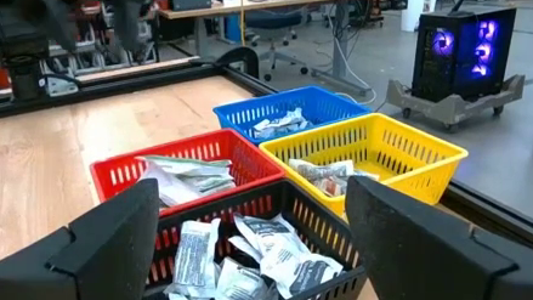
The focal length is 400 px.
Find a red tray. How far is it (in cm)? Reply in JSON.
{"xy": [215, 146], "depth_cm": 42.1}
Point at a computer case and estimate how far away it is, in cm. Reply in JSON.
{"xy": [463, 44], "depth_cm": 216.3}
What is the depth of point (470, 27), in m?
2.147
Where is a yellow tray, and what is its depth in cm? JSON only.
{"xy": [390, 148], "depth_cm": 41.1}
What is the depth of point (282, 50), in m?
4.056
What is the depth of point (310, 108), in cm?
52.4
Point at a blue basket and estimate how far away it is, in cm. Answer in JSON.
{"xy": [325, 106], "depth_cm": 50.3}
